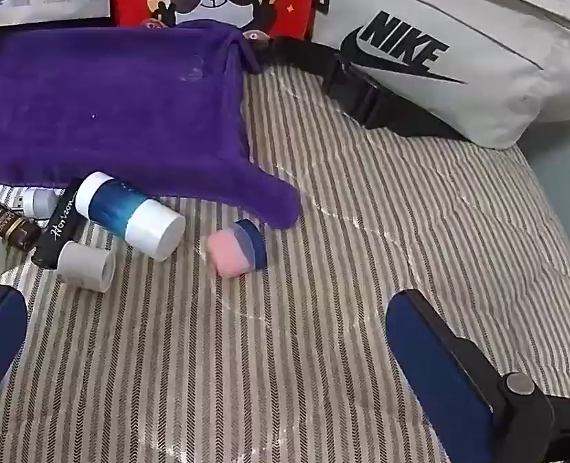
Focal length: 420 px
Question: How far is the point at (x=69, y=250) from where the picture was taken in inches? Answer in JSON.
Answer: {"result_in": 9.5}

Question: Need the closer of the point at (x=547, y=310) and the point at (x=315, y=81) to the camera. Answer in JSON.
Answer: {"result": "point at (x=547, y=310)"}

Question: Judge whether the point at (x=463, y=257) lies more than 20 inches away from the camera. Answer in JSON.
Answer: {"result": false}

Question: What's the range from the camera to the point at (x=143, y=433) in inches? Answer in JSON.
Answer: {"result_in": 8.3}

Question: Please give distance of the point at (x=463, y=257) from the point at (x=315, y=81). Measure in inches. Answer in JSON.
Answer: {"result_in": 9.8}

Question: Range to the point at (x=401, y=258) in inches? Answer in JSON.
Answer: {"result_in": 12.5}

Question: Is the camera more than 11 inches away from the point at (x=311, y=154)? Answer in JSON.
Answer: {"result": true}

